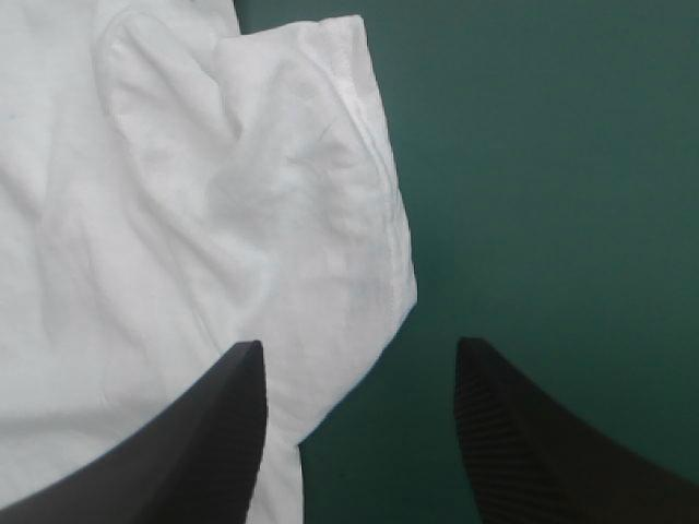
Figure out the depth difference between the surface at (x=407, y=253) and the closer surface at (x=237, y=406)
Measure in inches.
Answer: About 6.1 inches
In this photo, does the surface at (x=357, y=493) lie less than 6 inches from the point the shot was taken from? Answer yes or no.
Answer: No
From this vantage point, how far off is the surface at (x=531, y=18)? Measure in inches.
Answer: About 9.6 inches
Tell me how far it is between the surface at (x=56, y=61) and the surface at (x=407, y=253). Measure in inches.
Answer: About 7.3 inches
